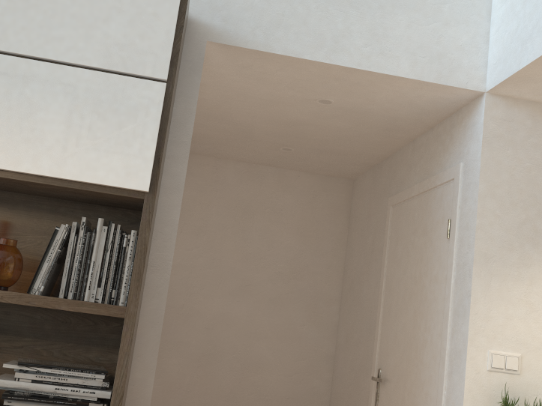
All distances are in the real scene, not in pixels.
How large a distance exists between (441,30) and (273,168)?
205cm

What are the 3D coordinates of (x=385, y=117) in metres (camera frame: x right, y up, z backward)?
(0.58, 0.43, -3.34)

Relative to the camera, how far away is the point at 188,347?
4422 millimetres

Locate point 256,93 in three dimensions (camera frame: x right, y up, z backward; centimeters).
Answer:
(-7, 53, -322)

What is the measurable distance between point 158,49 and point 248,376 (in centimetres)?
276

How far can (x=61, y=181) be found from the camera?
2174 mm

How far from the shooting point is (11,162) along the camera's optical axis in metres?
2.14

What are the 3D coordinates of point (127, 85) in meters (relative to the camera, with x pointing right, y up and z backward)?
(-0.49, 0.40, -2.24)

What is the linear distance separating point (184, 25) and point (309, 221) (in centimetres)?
246

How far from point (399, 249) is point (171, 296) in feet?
5.41

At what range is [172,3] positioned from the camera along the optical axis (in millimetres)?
2311

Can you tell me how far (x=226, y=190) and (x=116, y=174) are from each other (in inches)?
96.2

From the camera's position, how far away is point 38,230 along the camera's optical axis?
2443 millimetres

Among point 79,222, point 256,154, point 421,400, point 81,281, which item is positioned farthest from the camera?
point 256,154

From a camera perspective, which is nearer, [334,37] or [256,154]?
[334,37]

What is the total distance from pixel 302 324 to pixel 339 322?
0.25 m

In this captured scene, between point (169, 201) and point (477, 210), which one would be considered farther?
point (477, 210)

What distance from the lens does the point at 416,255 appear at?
334 centimetres

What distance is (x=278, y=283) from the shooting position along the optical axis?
15.0 ft

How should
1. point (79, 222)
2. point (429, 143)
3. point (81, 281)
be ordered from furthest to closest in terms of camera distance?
point (429, 143), point (79, 222), point (81, 281)

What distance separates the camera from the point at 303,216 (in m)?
4.68

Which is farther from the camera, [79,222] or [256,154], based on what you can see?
[256,154]

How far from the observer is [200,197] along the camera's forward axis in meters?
4.59
